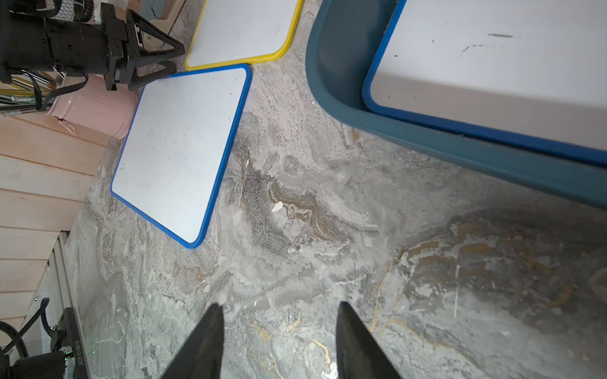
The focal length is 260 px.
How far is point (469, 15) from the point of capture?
0.15m

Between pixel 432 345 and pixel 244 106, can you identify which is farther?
pixel 244 106

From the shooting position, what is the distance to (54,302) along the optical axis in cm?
48.7

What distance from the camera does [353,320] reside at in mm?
86

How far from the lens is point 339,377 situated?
0.09 meters

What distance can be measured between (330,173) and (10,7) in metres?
0.36

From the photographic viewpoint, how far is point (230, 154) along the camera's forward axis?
0.29 m

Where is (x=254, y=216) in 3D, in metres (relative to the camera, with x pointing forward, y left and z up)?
(0.248, 0.049, -0.024)

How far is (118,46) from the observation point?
277mm

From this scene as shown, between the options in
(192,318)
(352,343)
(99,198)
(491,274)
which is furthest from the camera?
(99,198)

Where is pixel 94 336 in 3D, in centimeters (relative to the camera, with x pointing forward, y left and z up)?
(37.3, 31.6, -20.6)

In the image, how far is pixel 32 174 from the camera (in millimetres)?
459

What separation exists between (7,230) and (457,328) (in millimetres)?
755

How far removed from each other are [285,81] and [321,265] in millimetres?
174

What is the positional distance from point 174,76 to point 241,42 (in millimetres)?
160

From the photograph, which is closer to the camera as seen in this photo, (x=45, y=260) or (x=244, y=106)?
(x=244, y=106)

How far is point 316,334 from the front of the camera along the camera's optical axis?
194 mm

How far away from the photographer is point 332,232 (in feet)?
0.66

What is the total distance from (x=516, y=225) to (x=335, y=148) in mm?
120

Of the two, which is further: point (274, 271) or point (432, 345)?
point (274, 271)

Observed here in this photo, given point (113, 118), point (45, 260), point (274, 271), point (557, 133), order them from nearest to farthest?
point (557, 133) < point (274, 271) < point (113, 118) < point (45, 260)

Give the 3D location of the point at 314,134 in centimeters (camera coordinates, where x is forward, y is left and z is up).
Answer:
(22.9, -0.8, 4.7)

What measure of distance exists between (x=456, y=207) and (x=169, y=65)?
418 millimetres
